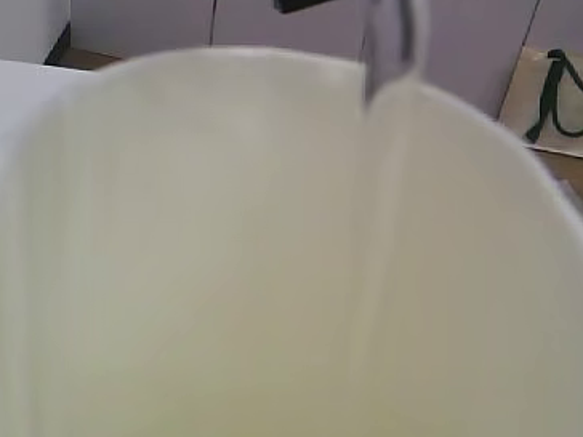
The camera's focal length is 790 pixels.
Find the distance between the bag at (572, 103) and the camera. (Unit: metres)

2.22 metres

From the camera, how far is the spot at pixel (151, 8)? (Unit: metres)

2.13 metres

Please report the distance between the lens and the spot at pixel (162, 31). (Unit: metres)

2.17 metres

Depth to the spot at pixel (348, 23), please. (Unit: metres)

2.14 metres

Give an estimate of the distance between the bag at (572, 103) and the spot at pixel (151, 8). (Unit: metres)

1.18 metres

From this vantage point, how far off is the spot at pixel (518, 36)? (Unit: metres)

2.16 metres

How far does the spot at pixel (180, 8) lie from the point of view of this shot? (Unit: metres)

2.13 metres

